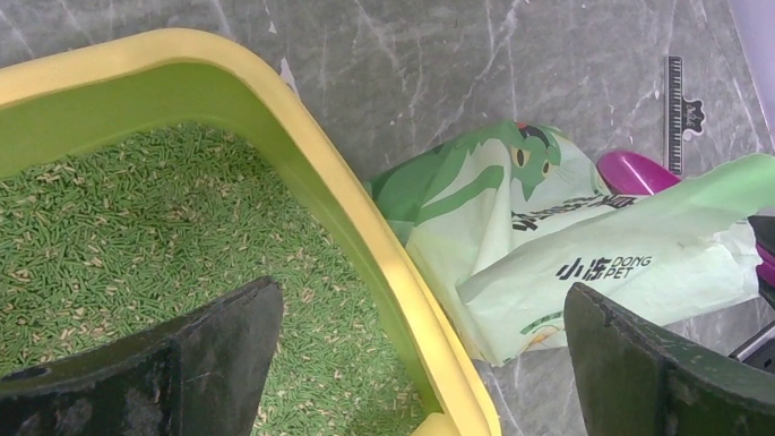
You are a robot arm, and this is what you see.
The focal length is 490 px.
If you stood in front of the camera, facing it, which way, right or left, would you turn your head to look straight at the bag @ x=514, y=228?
left
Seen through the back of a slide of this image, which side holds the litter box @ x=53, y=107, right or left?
right
